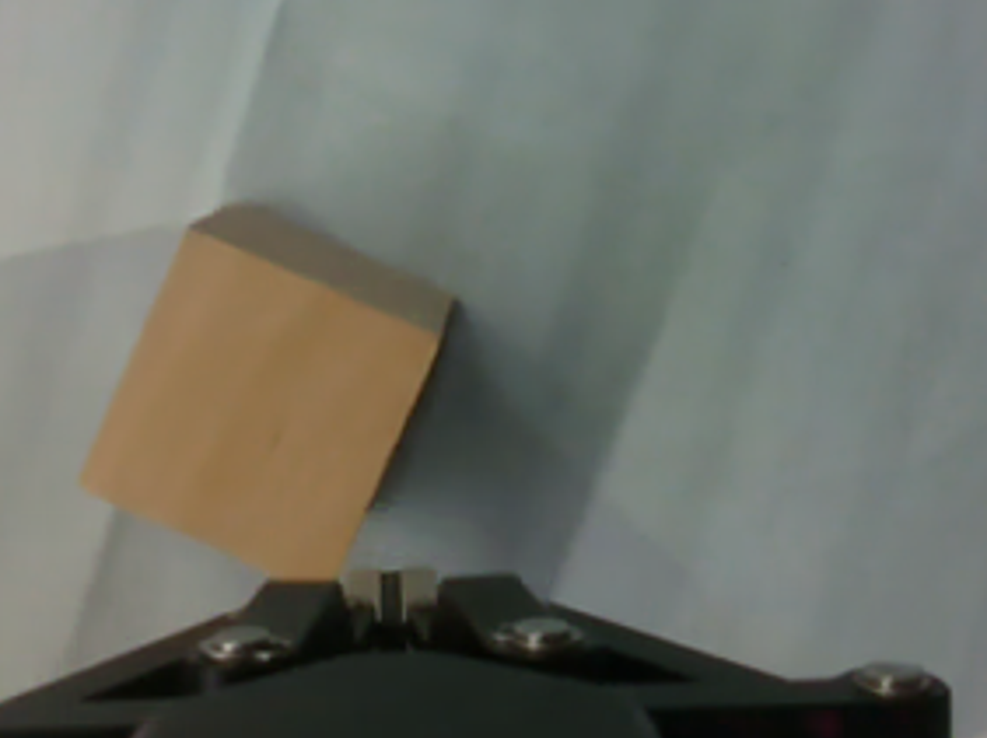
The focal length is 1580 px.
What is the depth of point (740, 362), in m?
0.379
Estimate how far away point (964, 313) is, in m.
0.376
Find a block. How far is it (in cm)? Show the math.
Location: (281, 365)
Endpoints: (140, 335), (392, 448)
Span in the image = √((392 - 140)² + (448 - 335)²) = 276 px
Actual span ≈ 5.7 cm
Depth = focal length · actual span / span in the image = 1580 · 5.7 / 276 = 32.6 cm
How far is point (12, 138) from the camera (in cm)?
38.1
